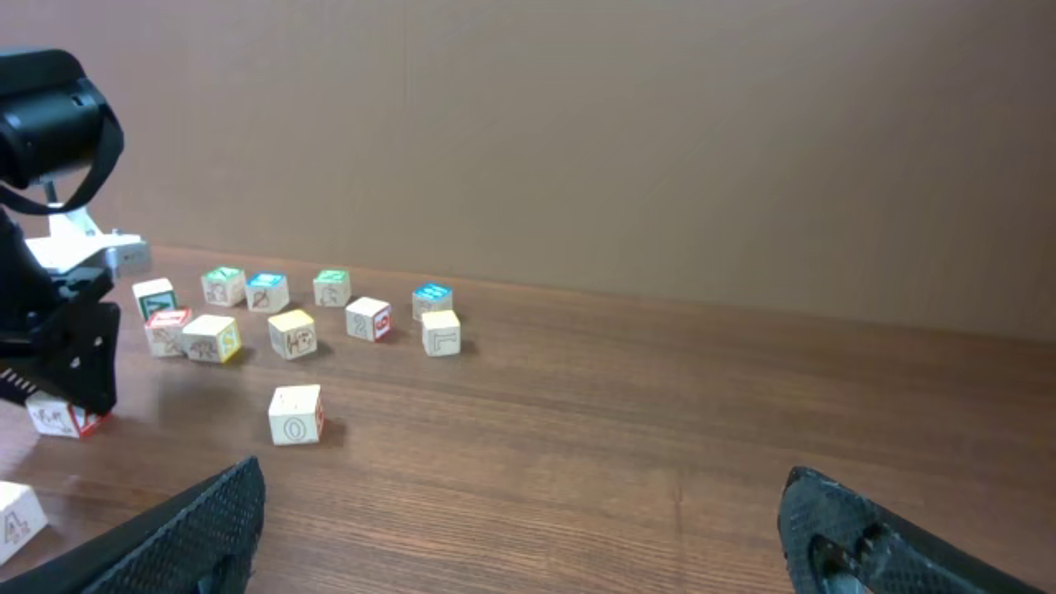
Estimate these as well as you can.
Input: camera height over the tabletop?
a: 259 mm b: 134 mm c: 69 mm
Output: a
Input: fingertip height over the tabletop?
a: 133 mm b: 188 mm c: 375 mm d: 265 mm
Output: b
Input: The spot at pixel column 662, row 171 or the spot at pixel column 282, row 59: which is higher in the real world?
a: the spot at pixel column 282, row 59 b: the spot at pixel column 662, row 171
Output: a
